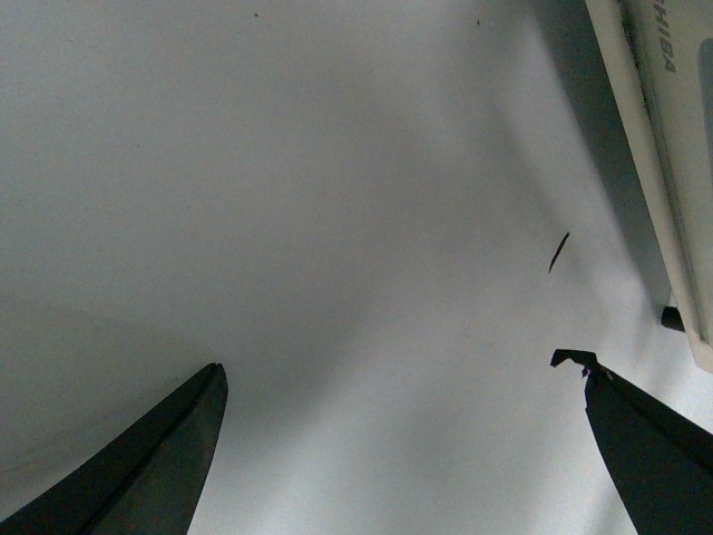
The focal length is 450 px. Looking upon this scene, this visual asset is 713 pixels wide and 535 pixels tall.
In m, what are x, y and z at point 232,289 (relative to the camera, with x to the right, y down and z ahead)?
(-0.028, 0.003, 0.099)

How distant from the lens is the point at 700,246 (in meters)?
0.198

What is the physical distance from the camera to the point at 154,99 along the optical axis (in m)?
0.083

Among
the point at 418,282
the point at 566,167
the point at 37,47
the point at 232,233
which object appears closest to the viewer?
the point at 37,47

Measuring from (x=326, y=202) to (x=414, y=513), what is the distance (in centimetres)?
11.5

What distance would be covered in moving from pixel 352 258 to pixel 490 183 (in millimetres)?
66

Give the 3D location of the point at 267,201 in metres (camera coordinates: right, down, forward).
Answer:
(-0.020, -0.017, 0.102)

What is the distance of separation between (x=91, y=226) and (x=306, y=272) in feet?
0.157

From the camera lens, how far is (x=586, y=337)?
9.17 inches

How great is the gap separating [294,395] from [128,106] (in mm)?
74

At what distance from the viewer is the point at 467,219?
0.149 meters

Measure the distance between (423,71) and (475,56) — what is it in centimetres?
2.5

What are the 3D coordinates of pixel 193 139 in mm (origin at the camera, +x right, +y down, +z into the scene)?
(-33, -27, 89)

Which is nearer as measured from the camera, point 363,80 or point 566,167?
point 363,80

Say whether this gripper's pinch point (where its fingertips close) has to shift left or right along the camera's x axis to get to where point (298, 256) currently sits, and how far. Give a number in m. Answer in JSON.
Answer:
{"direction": "left", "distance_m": 0.023}

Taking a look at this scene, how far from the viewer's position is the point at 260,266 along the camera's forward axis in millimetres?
103

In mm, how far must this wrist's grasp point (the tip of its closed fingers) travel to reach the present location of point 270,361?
30

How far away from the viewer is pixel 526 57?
0.158 meters

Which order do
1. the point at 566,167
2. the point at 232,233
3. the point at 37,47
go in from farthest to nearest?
the point at 566,167, the point at 232,233, the point at 37,47

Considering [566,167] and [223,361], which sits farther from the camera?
[566,167]

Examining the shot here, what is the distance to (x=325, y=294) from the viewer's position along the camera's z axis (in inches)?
4.54

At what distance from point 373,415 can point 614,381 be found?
0.220ft

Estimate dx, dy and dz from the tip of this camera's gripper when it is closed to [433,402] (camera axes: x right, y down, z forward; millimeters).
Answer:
(18, 23, 51)

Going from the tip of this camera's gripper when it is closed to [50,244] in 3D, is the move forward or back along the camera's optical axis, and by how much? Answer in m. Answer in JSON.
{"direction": "back", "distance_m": 0.025}

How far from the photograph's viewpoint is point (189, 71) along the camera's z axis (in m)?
0.086

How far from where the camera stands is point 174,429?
0.077 metres
